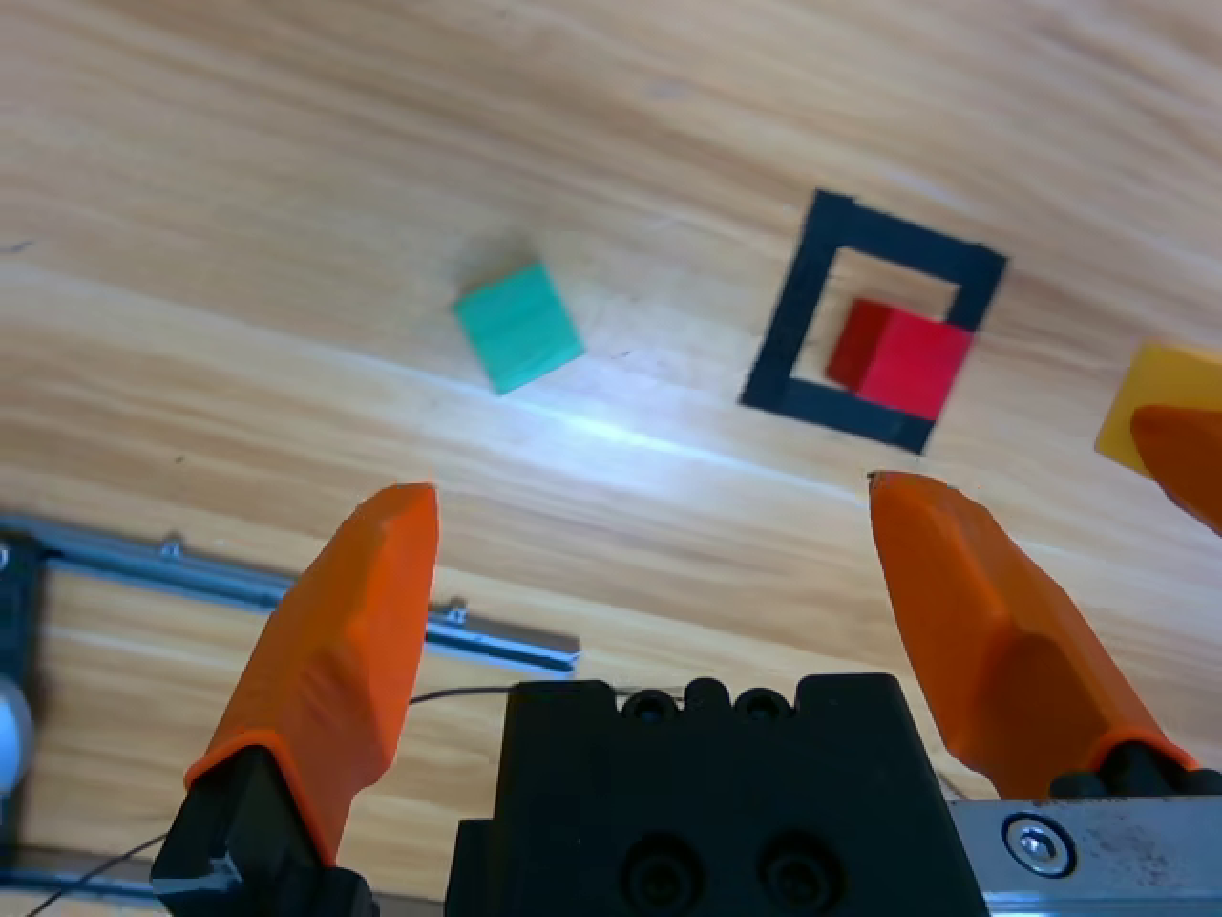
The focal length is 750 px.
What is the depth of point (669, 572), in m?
0.38
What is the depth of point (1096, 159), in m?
0.34
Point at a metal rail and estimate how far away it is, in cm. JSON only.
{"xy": [167, 568], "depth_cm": 34.2}
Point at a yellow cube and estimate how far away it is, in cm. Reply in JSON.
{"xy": [1180, 377], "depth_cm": 22.9}
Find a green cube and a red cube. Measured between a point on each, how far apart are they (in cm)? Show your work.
Green cube: pixel (520, 329), depth ≈ 29.8 cm
Red cube: pixel (898, 358), depth ≈ 31.8 cm
Offset across the image ≈ 15.8 cm
Depth offset = 31.8 − 29.8 = 2.0 cm
Straight-line distance = √(offset across the image² + depth offset²) = √(15.8² + 2.0²) = 15.9 cm
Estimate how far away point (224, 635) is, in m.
0.37
